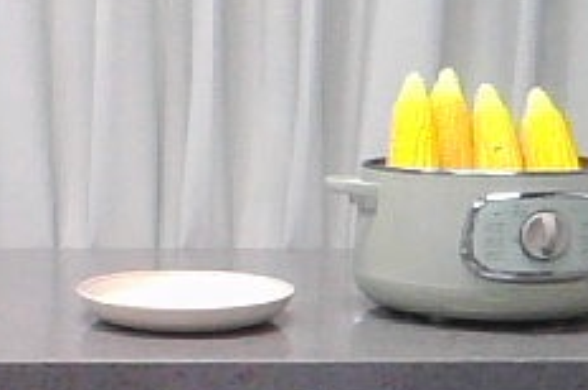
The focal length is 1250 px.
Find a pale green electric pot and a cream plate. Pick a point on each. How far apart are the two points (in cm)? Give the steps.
Pale green electric pot: at (495, 244), depth: about 101.6 cm
Cream plate: at (186, 302), depth: about 109.2 cm
Difference in the image plane: about 25.1 cm
Depth difference = 109.2 - 101.6 = 7.6 cm
Total distance = sqrt(difference in the image plane^2 + depth difference^2) = sqrt(25.1^2 + 7.6^2) = 26.2 cm
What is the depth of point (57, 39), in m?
1.536
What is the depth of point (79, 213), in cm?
157.7
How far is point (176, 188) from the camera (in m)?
1.572
